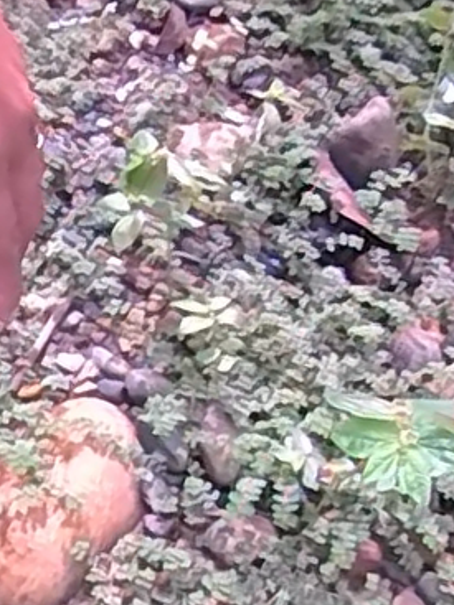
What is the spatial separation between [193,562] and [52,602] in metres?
0.080

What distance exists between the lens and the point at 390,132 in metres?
0.664

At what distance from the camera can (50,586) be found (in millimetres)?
493

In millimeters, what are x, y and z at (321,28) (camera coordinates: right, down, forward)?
(72, -211, 719)

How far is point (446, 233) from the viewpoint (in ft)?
2.165

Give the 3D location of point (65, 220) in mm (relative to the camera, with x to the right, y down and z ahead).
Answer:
(-112, -57, 632)

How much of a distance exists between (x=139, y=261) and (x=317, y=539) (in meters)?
0.224

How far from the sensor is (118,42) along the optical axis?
2.395ft

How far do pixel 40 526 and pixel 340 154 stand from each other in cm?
34.0

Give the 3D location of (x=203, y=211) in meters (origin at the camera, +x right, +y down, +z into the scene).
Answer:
(-0.016, -0.062, 0.633)

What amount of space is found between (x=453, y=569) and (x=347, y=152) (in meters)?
0.299

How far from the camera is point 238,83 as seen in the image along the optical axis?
71.3cm

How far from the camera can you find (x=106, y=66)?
2.352ft

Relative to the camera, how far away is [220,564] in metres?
0.514

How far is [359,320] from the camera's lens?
587mm

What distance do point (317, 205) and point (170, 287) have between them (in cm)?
11.4

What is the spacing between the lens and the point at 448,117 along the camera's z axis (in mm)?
658
